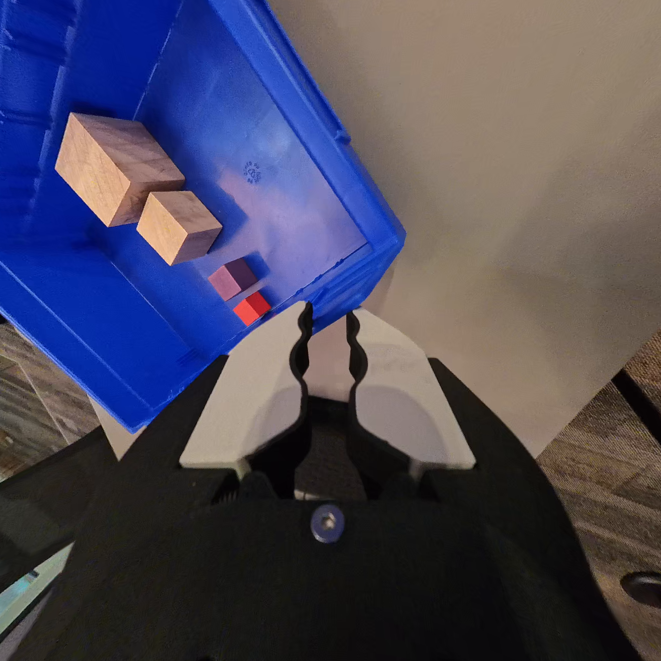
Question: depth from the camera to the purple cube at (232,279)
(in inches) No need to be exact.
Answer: 9 in

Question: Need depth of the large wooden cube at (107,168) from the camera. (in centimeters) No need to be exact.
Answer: 18 cm

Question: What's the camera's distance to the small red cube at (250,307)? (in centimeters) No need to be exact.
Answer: 23 cm

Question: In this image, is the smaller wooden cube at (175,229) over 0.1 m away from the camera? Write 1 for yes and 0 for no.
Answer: 1

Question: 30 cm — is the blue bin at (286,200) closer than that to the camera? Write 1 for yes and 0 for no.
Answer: 1

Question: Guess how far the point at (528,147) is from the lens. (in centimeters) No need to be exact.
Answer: 15 cm

